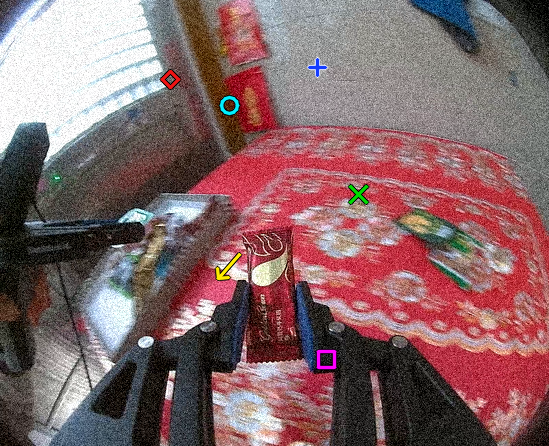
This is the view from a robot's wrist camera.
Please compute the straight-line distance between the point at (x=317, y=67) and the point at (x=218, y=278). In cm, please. That's roughly 65.0cm.
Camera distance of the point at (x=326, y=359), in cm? The point at (x=326, y=359) sits about 6.4cm away.
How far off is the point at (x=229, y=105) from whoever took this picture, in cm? Approximately 72.8cm.
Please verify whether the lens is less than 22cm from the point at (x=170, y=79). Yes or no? no
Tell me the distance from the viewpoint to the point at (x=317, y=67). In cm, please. I'd estimate 50.0cm.
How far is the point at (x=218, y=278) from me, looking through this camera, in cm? Around 28.1cm.
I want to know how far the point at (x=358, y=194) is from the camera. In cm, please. 33.6cm or so.
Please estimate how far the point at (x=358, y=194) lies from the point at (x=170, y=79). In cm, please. That's roughly 72.2cm.
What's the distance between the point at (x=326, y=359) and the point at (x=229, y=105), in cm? It's about 88.5cm.
